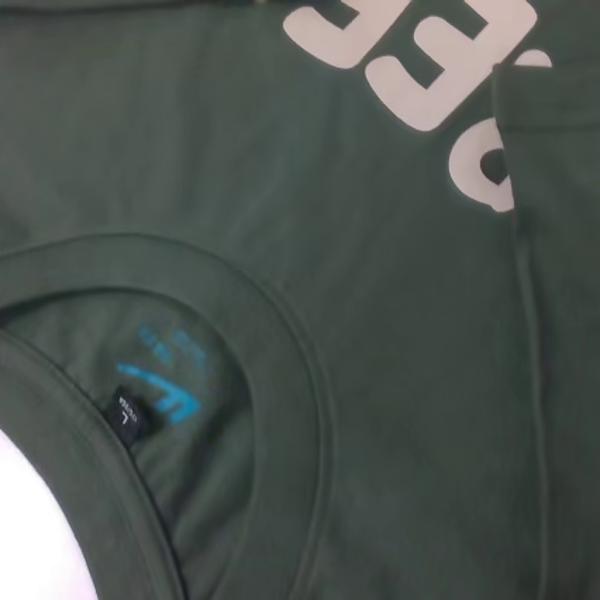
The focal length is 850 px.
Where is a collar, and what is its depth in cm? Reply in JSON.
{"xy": [278, 354], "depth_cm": 27.8}
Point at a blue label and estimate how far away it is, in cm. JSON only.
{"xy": [185, 406], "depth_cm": 28.3}
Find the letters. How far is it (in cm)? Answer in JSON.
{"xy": [431, 57], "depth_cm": 29.5}
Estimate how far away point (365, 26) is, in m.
0.308
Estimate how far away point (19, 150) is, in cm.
33.9
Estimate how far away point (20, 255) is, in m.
0.321
